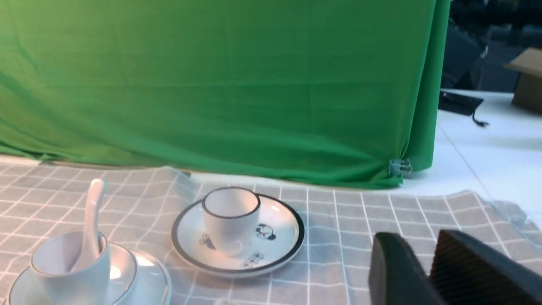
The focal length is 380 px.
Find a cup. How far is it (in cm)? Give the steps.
Position in the image: (230, 204)
Opposite edges: (231, 187), (231, 256)
Apparent size = 256 - 187 = 69 px
Real size ≈ 9.3 cm
Depth = focal length × real size / apparent size = 380 × 9.3 / 69 = 51.2 cm
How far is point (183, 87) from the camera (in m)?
0.675
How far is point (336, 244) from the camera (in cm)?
55.7
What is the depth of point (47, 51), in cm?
67.6
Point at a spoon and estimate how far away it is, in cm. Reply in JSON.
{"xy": [89, 254], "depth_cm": 41.5}
